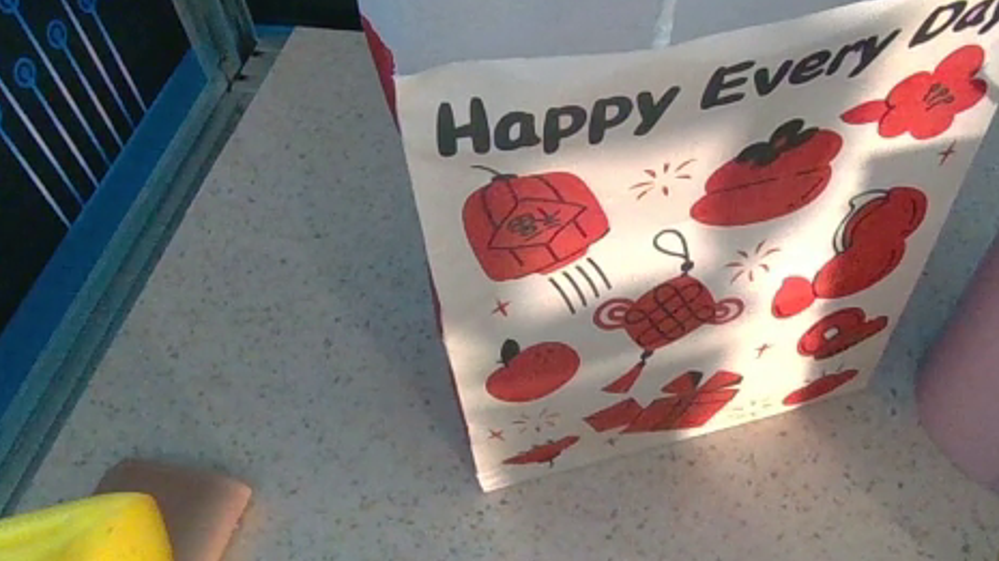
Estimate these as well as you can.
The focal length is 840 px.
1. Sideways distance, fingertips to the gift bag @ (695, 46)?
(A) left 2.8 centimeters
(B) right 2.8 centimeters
B
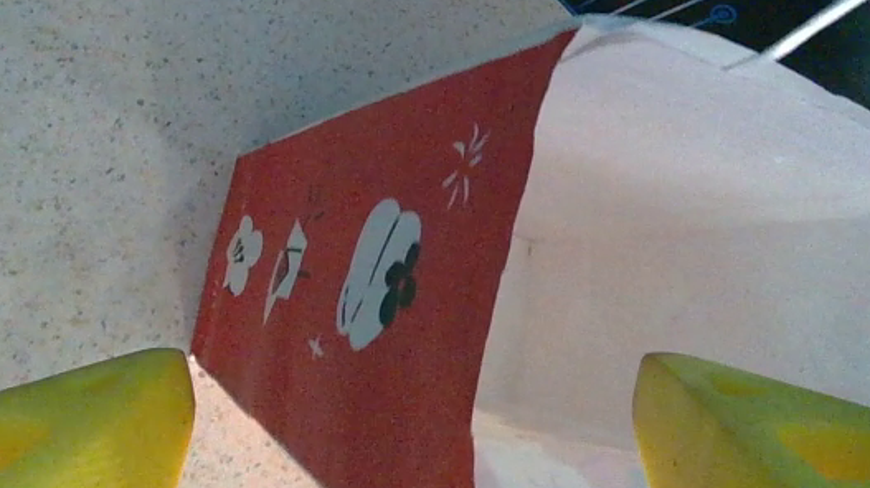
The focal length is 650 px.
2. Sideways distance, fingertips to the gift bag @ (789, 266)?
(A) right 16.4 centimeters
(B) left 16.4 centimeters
A
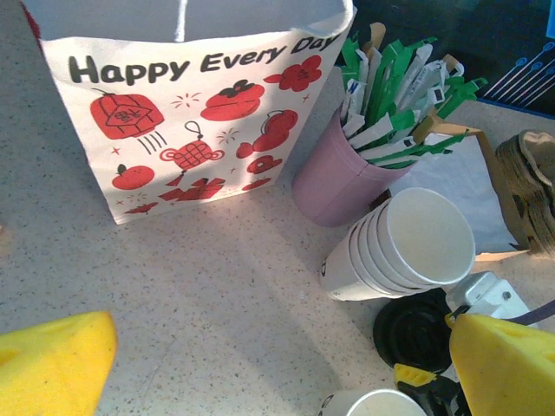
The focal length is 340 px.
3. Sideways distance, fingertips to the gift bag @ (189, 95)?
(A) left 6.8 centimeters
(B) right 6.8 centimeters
A
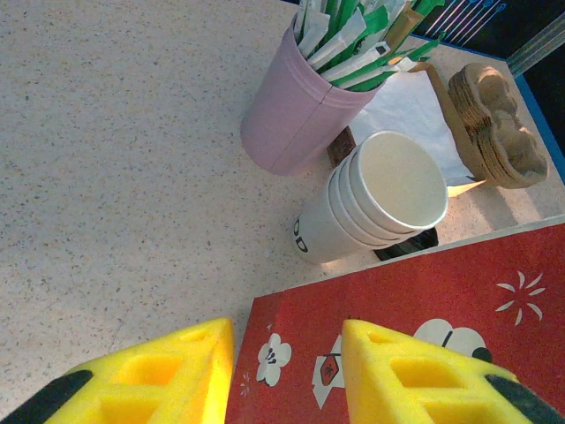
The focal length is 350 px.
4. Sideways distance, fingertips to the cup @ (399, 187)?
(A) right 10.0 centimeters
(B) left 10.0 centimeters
A
